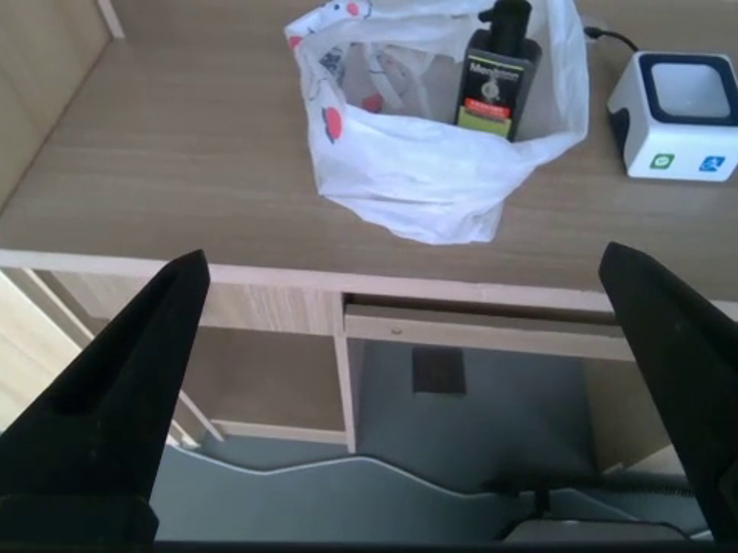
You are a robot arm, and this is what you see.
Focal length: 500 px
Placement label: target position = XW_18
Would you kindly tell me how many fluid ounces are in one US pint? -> There are 16 US fluid ounces in one US pint.
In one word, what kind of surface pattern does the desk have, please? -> Woodgrain
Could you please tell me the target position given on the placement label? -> XW_18
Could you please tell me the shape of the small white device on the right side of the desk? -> Roughly a cube
Now find how far pixel x=245, y=484 is from pixel x=94, y=241. Report lengths in inches. Digits only. -> 28.2
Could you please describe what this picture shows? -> A robot gripper's view looks down on a wooden desk holding a white plastic bag with a dark pump bottle inside and a small white device, with open shelving and a grey floor below.
Report the depth value at pixel x=377, y=169. Report lengths in inches. Digits only. -> 15.9
how far the bag at x=402, y=169 from pixel x=451, y=435
Report lengths in inches. Digits only. -> 31.3
